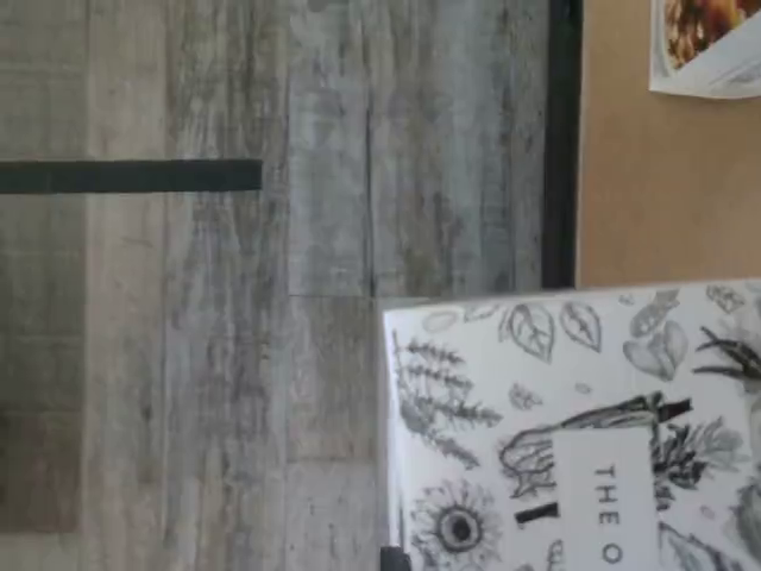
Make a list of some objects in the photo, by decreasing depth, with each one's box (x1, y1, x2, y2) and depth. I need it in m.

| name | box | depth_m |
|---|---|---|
| black tape strip | [0, 159, 262, 194] | 0.422 |
| cardboard box | [576, 0, 761, 288] | 0.356 |
| food picture card | [650, 0, 761, 99] | 0.299 |

